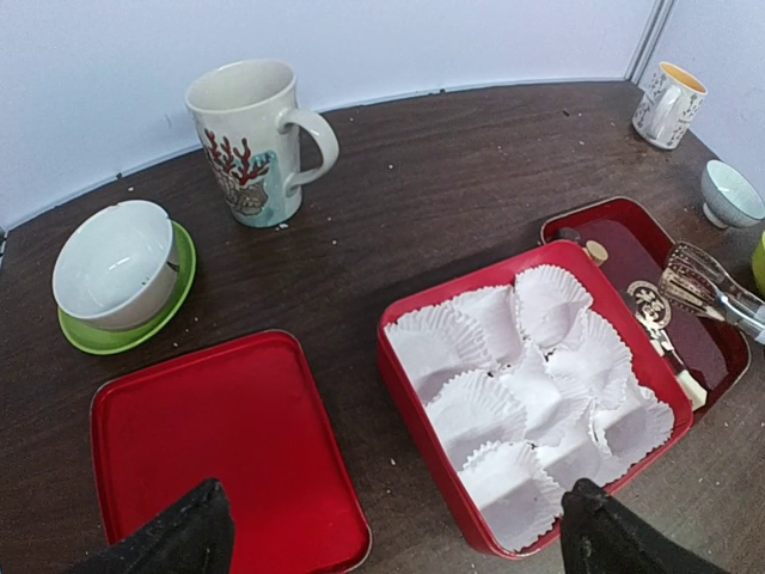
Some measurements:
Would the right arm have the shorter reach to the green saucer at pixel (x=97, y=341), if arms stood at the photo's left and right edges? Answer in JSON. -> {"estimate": "no"}
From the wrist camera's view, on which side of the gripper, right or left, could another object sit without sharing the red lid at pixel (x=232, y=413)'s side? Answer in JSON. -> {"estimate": "right"}
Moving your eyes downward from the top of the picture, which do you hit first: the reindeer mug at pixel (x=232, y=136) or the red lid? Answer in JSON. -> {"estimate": "the reindeer mug"}
